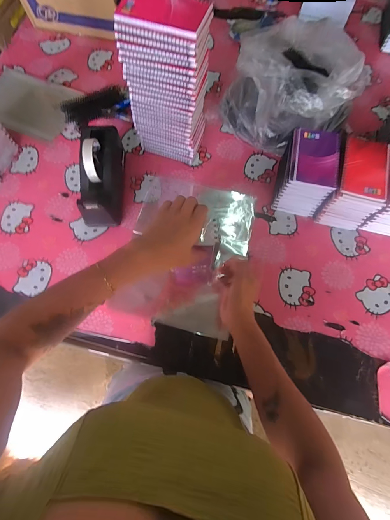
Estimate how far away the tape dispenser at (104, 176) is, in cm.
58.3
